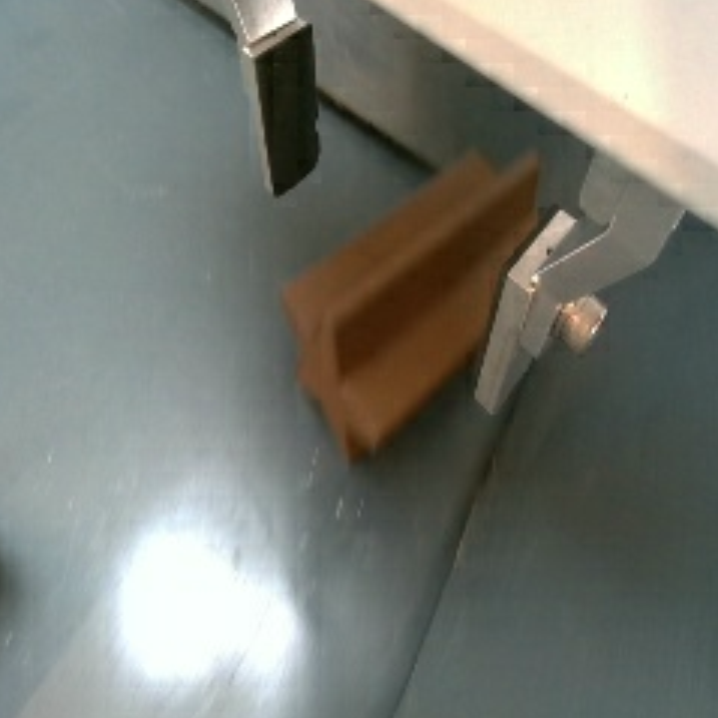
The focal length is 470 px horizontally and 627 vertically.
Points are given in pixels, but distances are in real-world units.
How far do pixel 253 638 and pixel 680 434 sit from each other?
14.0 centimetres

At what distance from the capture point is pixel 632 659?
0.372ft

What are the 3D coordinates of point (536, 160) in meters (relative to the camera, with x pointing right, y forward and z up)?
(0.067, 0.175, 0.056)

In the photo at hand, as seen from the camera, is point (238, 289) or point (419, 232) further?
point (238, 289)

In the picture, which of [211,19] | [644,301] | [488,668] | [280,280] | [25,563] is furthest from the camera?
[211,19]

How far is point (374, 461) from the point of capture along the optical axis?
0.178m

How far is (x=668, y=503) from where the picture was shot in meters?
0.130

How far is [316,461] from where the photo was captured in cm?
17.5

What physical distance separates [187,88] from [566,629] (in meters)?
0.250

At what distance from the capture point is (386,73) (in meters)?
0.233

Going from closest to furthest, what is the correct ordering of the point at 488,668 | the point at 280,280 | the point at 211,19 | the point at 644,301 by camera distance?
1. the point at 488,668
2. the point at 644,301
3. the point at 280,280
4. the point at 211,19

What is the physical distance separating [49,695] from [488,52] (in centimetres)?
17.1

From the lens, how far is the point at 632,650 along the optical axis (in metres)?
0.114

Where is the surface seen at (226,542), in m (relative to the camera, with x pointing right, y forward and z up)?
(-0.045, 0.161, -0.047)

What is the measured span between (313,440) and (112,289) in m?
0.098

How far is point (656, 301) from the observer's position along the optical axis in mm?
175

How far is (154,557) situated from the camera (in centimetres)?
15.6

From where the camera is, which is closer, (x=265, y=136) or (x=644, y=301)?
(x=265, y=136)

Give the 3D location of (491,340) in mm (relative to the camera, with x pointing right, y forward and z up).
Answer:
(34, 119, 3)

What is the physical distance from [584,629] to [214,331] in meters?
0.150

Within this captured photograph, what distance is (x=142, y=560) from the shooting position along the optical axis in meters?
0.156

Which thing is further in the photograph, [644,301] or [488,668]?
[644,301]

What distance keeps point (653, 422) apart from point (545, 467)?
35 mm
